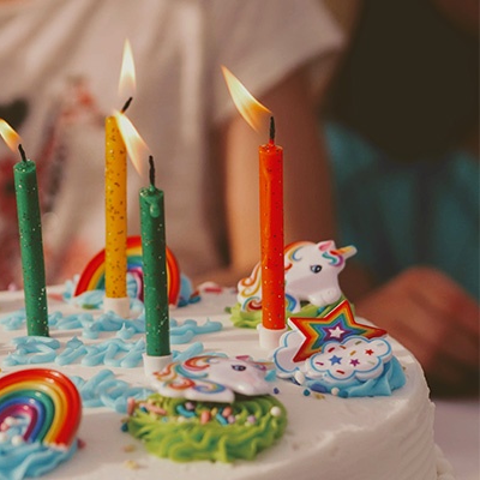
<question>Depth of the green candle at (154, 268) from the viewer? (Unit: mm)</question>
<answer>609 millimetres, roughly.</answer>
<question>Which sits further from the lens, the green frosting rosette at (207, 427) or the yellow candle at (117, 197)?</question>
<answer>The yellow candle, I'd say.</answer>
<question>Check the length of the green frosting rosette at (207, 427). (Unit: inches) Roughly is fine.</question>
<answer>around 2 inches</answer>
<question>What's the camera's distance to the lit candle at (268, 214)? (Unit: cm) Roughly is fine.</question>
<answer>Close to 64 centimetres.</answer>
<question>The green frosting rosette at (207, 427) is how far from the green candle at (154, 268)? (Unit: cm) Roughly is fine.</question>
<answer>Around 6 centimetres, point to point.</answer>
